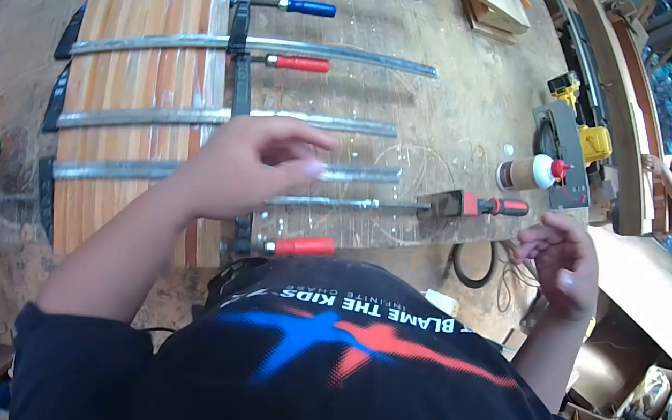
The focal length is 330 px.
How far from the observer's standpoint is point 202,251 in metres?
0.45

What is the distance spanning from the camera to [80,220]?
391mm

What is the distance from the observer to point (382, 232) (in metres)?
0.64

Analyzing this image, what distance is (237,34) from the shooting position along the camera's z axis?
46.4 cm

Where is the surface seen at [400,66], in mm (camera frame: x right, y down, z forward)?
(126, -253, 547)

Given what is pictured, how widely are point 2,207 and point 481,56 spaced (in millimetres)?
1181

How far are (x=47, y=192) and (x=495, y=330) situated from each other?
7.342ft

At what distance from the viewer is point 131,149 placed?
421mm

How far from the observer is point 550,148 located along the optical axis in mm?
757

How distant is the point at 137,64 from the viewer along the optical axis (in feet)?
1.39

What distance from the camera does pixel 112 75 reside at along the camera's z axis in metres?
0.41

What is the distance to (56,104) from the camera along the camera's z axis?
367 mm

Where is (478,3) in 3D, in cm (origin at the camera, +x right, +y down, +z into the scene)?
(41.1, -53.0, 69.4)

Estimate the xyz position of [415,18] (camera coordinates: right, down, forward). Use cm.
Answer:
(21.9, -45.8, 69.6)

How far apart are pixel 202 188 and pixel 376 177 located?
1.074 ft

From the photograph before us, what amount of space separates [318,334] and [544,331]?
322 mm

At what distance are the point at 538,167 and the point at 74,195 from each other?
0.87m
